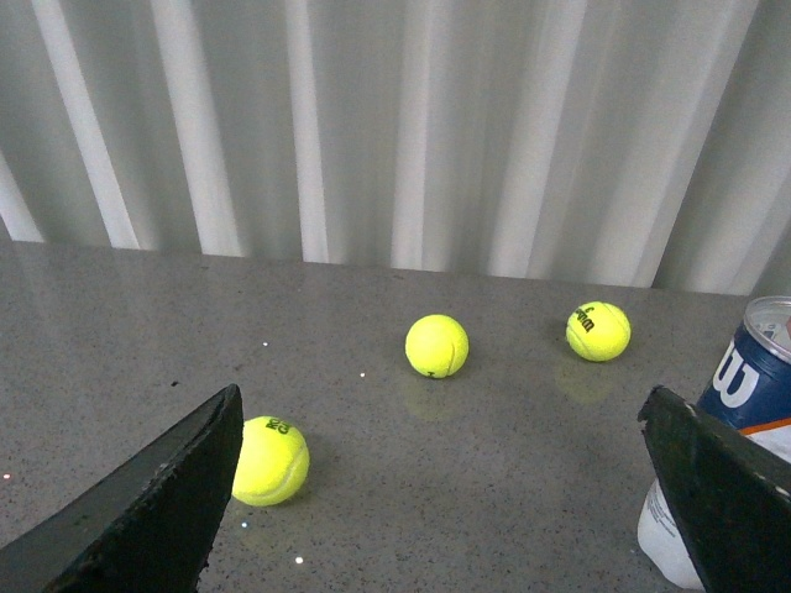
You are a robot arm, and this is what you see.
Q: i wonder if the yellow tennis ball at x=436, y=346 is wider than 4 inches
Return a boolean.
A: False
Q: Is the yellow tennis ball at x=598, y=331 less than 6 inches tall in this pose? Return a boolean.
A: True
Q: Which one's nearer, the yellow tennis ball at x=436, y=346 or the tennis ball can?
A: The tennis ball can
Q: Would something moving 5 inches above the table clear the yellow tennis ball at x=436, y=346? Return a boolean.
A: True
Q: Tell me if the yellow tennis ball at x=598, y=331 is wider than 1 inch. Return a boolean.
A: True
